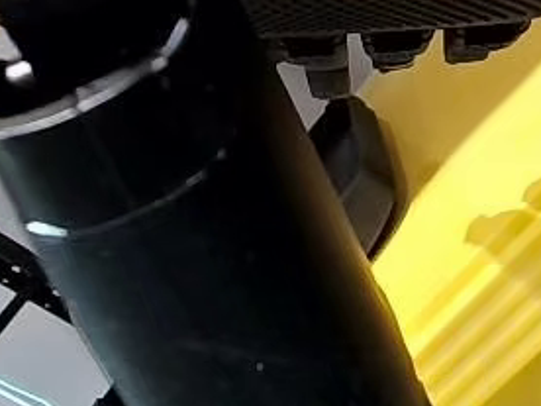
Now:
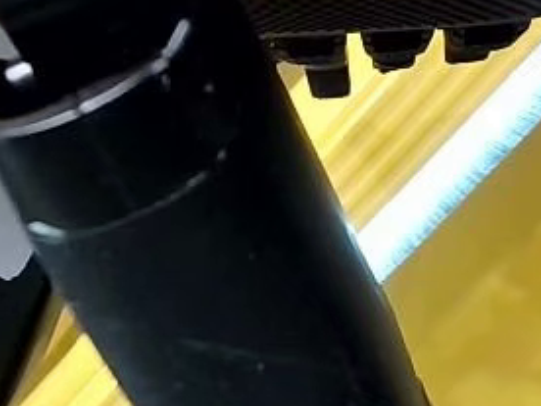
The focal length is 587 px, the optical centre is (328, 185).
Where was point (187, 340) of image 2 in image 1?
on the gripper
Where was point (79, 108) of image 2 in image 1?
on the gripper
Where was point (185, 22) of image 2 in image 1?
on the gripper
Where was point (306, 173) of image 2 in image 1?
on the gripper
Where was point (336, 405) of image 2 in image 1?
on the gripper
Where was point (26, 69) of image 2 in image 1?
on the gripper
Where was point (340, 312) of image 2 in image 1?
on the gripper
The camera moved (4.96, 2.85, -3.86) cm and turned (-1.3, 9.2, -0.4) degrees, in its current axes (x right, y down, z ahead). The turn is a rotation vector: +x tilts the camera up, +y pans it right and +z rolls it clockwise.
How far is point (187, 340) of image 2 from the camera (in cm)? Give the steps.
In image 1: it moves with the camera, so can't triangulate
Depth by eye ~ 6.4 cm
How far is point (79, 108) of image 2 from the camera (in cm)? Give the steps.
In image 1: it moves with the camera, so can't triangulate
Depth by eye ~ 5.4 cm
